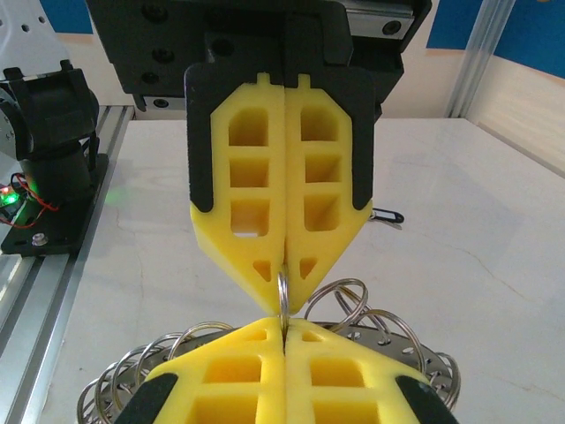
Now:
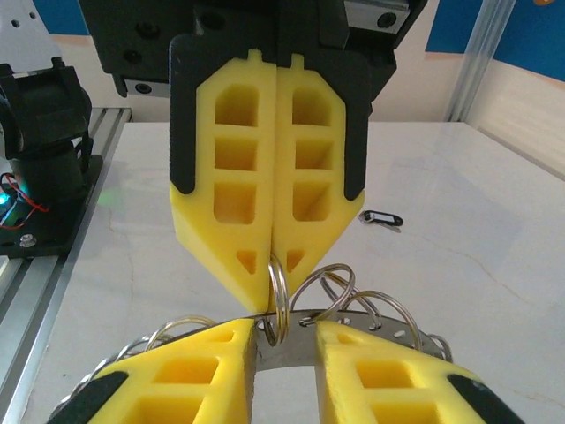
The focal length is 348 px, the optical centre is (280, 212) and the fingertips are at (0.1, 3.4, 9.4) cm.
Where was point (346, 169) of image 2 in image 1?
[354, 181]
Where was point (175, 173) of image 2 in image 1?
[195, 194]
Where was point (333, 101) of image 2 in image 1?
[339, 116]
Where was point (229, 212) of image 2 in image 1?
[244, 224]
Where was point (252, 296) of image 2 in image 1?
[269, 302]
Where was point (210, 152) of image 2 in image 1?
[226, 173]
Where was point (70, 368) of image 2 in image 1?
[85, 362]
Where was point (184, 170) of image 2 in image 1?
[202, 190]
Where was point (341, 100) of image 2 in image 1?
[347, 115]
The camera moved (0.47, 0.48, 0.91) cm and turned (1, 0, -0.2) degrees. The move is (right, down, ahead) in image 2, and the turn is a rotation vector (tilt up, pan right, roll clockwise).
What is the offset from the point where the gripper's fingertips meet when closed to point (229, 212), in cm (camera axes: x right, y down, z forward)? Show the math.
Same point in image 1: (244, 224)
Lens distortion: small
With the camera's turn undone = (244, 224) rotated by (-1, 0, 0.2) degrees = (244, 230)
Disparity in y = 230 - 212 = 18 px
Pixels from centre = 230 - 212 = 18 px
Depth = (focal length × move down - pixels from centre × move ahead) / disparity = (348 × 0.48 - 18 × 0.91) / 18 = (167.04 - 16.38) / 18 = 150.66 / 18 = 8.4 cm
Right of the camera = (x - centre x) × depth / focal length = (229 - 280) × 8.4 / 348 = -1.2 cm
Down from the camera = (y - centre y) × depth / focal length = (212 - 212) × 8.4 / 348 = 0.0 cm
From the fingertips = (right, down, depth) - fingertips = (-1.2, 0.0, 8.4) - (0.1, 3.4, 9.4) = (-1.3, -3.4, -1.0) cm
Between the fingers? no
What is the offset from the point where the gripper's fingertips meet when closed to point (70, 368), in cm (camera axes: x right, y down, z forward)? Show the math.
Same point in image 1: (85, 362)
Lens distortion: small, but the shift is too small to rely on once the turn is undone
Depth ≈ 24.4 cm
Right of the camera ≈ -15.0 cm
Down from the camera ≈ 11.1 cm
From the fingertips = (right, down, depth) - fingertips = (-15.0, 11.1, 24.4) - (0.1, 3.4, 9.4) = (-15.1, 7.7, 15.0) cm
Between the fingers? no
